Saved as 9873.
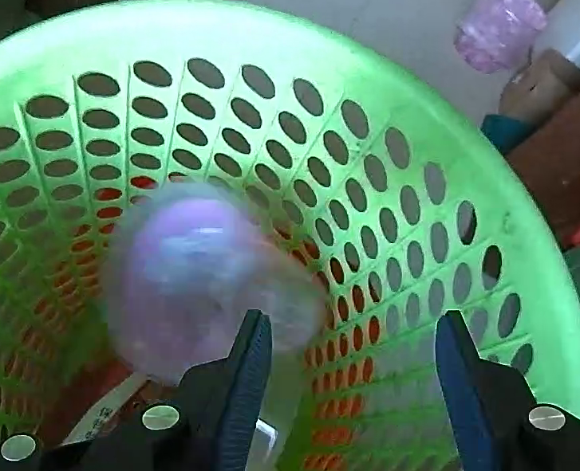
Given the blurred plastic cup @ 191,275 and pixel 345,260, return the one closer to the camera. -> the blurred plastic cup @ 191,275
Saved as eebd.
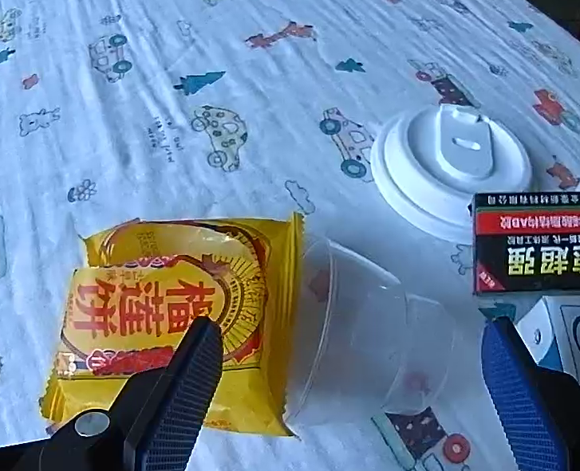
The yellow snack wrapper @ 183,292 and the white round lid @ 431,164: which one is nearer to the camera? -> the yellow snack wrapper
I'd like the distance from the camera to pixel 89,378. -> about 15.5 cm
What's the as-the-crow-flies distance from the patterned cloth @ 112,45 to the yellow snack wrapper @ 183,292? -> about 21.8 cm
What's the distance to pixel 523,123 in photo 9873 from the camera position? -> about 129.0 cm
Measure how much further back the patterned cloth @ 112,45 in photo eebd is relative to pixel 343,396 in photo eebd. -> about 15.5 cm
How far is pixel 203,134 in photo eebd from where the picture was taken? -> about 25.6 cm
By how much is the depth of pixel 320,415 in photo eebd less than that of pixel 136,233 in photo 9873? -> 9.4 cm
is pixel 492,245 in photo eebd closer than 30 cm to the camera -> yes
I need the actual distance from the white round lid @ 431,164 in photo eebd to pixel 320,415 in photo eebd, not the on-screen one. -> about 14.0 cm
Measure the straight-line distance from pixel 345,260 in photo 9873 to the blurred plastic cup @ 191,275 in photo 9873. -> about 9.6 cm
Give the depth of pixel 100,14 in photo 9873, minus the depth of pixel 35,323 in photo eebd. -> -2.8 cm
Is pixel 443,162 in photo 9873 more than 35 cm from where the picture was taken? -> no
